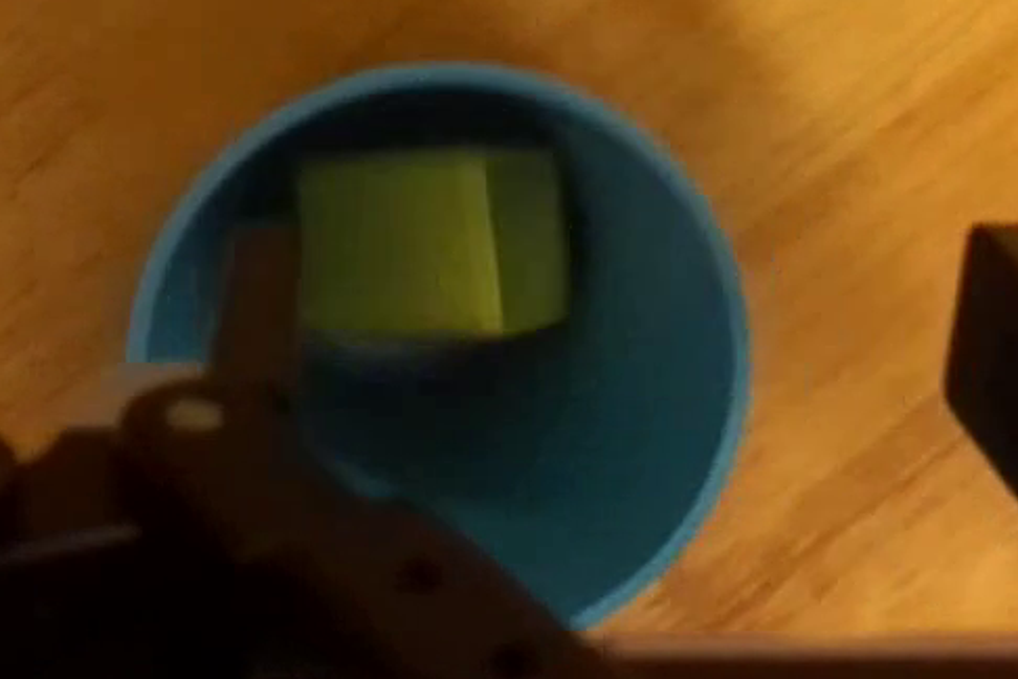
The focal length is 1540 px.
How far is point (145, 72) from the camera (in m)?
0.26
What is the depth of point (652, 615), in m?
0.28
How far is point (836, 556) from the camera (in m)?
0.28
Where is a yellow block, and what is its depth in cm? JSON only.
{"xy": [401, 246], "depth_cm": 22.1}
